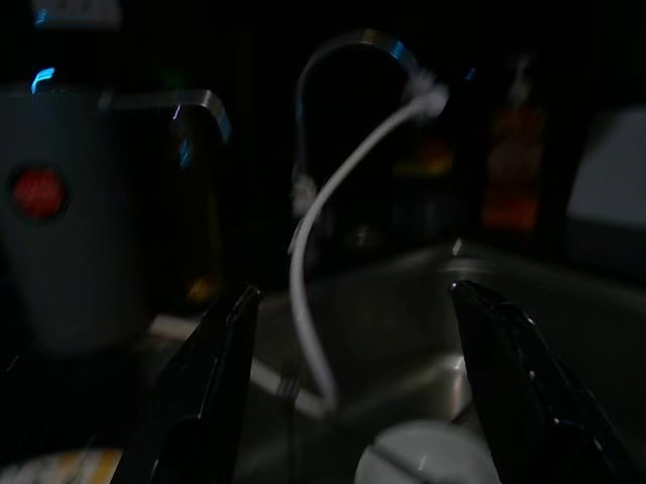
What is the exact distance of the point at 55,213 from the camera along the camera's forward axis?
0.348 meters

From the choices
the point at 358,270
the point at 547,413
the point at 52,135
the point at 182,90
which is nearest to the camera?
the point at 547,413

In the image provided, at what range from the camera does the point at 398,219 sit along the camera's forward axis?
706 mm

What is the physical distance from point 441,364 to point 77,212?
555mm

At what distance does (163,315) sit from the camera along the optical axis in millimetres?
467

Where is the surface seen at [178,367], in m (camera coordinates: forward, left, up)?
(0.072, 0.026, -0.022)

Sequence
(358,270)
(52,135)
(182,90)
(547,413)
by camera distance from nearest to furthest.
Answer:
1. (547,413)
2. (52,135)
3. (182,90)
4. (358,270)

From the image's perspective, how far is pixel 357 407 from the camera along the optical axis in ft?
1.902

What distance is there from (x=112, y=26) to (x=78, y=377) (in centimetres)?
37.4

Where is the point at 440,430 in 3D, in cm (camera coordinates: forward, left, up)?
(51.6, -14.4, -24.0)

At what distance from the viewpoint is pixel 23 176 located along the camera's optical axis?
33.1 cm

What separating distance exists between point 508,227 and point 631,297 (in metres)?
0.236

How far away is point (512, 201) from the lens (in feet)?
2.263

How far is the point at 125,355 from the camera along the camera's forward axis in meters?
0.404

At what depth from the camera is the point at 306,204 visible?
55.3cm

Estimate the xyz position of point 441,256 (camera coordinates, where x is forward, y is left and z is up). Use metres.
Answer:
(0.680, -0.190, -0.027)

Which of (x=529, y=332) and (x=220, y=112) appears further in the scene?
(x=220, y=112)

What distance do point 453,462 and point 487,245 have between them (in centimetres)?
32.4

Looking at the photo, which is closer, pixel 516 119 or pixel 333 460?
pixel 333 460

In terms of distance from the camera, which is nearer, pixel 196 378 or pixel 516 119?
pixel 196 378

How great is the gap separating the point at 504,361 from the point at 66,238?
1.265 feet

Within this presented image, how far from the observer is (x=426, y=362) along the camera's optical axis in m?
0.661
